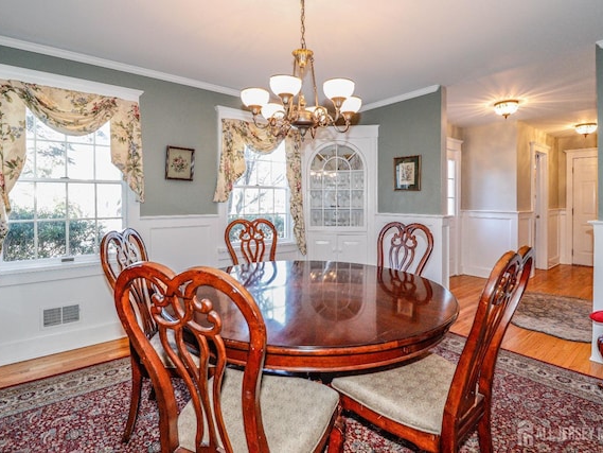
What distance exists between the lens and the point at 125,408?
6.63 feet

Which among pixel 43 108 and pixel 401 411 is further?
pixel 43 108

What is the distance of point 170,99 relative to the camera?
3.38 m

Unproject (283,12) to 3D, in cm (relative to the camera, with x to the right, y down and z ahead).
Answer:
(-12, -138, 228)

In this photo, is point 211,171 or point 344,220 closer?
point 211,171

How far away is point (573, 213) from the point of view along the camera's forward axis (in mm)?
6628

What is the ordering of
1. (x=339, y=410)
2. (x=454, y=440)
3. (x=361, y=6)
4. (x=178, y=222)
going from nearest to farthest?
(x=454, y=440)
(x=339, y=410)
(x=361, y=6)
(x=178, y=222)

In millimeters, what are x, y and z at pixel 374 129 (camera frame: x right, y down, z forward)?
(879, -1167, 4327)

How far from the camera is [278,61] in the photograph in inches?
121

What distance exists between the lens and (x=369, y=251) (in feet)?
14.3

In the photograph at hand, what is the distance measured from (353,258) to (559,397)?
8.15 feet

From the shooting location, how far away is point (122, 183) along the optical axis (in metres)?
3.20

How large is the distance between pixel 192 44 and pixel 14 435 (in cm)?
272

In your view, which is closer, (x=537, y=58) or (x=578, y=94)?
(x=537, y=58)

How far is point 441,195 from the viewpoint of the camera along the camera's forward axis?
374cm

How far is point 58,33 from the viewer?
2.51 metres

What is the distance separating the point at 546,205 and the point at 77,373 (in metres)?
6.91

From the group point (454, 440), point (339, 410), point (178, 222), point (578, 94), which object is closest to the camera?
point (454, 440)

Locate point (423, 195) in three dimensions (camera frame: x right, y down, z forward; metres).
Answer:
(1.31, -0.33, 3.88)

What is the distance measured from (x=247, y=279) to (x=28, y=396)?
1.55 meters

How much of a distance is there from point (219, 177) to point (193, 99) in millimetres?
817

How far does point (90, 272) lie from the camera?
2975mm

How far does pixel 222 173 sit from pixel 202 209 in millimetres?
423
